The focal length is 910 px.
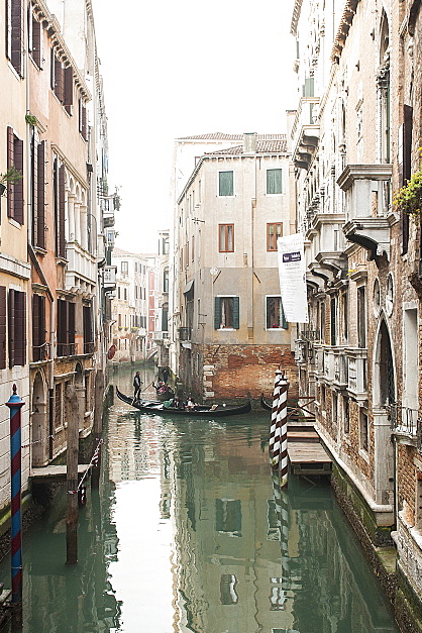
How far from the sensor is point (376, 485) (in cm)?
1099

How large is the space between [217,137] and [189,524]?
3071 cm

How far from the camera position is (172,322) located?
49.5 metres

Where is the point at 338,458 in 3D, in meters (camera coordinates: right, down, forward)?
(2.22, 2.47, 15.87)

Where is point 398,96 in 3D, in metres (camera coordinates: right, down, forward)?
(1.89, -2.22, 9.18)

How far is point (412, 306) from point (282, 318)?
22.4 m

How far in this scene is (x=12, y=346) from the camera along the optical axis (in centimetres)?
1217

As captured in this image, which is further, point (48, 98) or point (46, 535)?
point (48, 98)

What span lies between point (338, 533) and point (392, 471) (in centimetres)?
238

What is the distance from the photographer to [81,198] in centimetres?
2062

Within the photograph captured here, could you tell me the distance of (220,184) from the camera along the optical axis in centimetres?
3281

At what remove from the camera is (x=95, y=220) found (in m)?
23.9

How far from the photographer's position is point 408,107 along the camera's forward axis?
8308mm

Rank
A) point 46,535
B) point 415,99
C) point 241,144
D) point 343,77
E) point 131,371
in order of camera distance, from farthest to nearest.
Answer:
point 131,371
point 241,144
point 343,77
point 46,535
point 415,99

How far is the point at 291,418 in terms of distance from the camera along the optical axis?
2239cm

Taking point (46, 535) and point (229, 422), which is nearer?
point (46, 535)

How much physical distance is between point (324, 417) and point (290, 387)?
10.5 meters

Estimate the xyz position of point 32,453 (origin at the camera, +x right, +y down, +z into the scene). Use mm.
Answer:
(-2817, 2169, 14349)

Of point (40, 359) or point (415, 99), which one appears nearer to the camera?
point (415, 99)

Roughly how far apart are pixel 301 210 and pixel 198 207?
23.5 feet

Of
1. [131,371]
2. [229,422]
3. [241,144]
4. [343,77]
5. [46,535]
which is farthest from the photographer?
[131,371]

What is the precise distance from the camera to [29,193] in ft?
46.3

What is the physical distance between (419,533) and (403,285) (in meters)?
2.45
